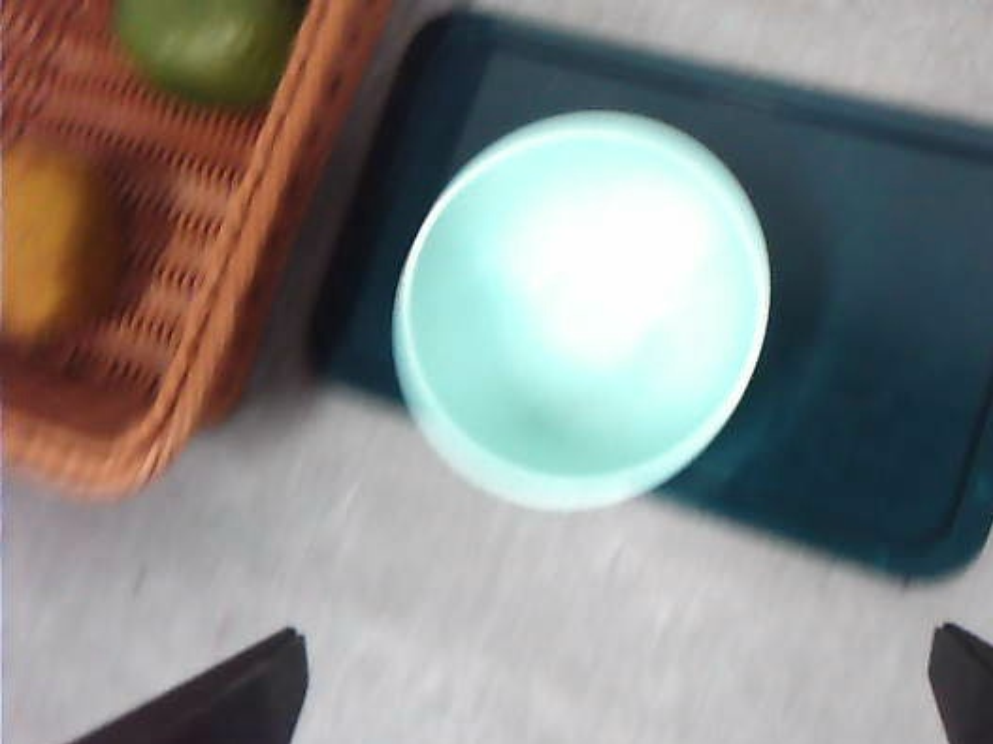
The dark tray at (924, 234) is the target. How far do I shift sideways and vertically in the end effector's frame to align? 10.9 centimetres to the right, then 3.3 centimetres up
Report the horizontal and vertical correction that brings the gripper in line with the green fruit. 14.7 centimetres to the left, then 9.5 centimetres up
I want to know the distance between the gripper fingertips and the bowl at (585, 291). 21.3 centimetres
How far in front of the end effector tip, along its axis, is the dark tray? 20.9 centimetres
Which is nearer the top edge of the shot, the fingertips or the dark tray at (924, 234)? the dark tray at (924, 234)
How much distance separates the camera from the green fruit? 30.9 centimetres
